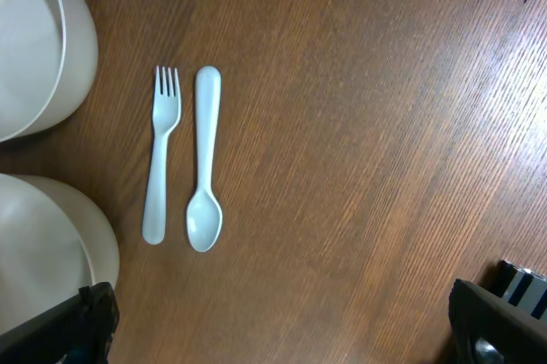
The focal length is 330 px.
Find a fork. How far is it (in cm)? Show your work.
Pixel: (166, 114)
Endpoints: (155, 244), (170, 68)
Apparent size = √((170 - 155)² + (244 - 68)²) = 177 px
Physical size ≈ 16.2 cm
Distance = focal length · physical size / apparent size = 330 · 16.2 / 177 = 30.2 cm
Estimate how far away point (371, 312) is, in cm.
29.8
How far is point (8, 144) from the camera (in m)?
0.32
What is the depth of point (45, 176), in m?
0.32
